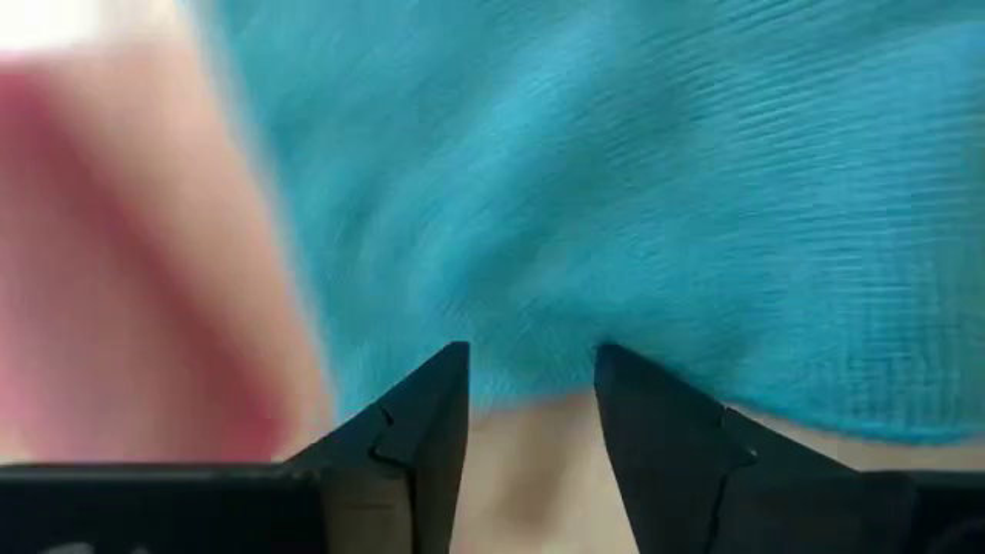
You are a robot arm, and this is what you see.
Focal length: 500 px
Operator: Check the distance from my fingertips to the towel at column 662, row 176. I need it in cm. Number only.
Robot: 4.7
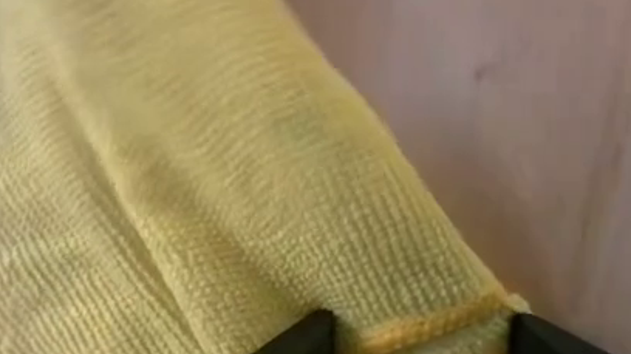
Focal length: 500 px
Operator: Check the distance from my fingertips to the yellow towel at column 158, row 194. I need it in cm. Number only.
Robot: 6.8
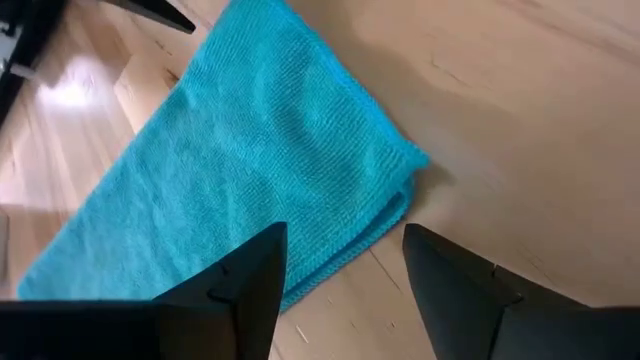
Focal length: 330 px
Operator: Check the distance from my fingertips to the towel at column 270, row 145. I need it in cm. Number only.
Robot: 6.3
